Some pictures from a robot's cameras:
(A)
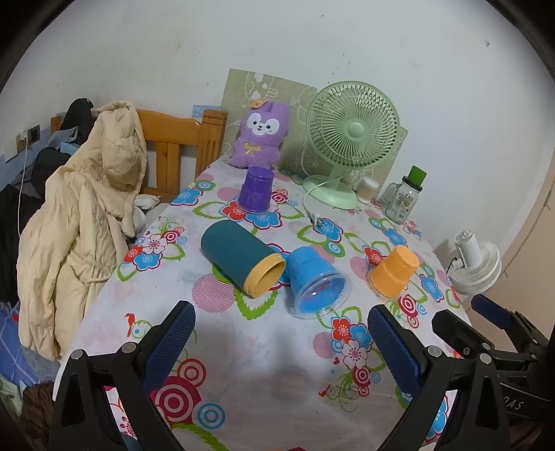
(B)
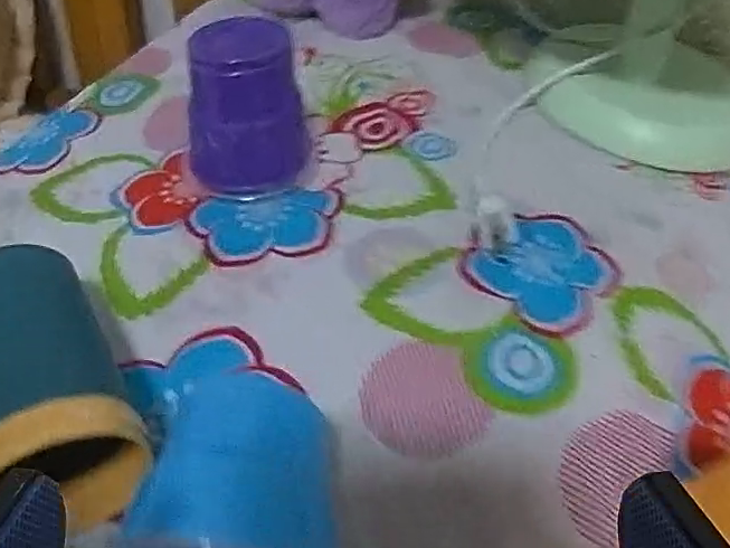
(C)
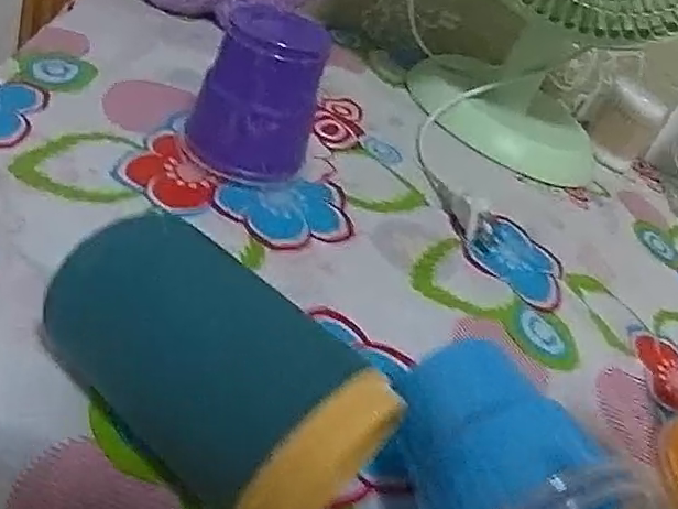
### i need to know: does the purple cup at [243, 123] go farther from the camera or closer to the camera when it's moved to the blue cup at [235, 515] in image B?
Closer

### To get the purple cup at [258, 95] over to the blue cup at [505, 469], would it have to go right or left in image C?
Right

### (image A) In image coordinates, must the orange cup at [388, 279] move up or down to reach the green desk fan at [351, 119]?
Up

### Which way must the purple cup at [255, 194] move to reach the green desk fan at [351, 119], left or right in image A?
Right

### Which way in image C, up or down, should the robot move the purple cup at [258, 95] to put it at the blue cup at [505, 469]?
Down

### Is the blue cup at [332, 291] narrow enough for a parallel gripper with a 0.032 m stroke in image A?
No

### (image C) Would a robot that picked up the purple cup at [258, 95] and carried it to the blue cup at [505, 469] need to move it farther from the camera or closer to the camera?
Closer

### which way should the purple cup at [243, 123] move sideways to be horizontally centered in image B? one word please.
Right

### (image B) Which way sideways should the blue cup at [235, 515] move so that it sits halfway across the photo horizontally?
Right

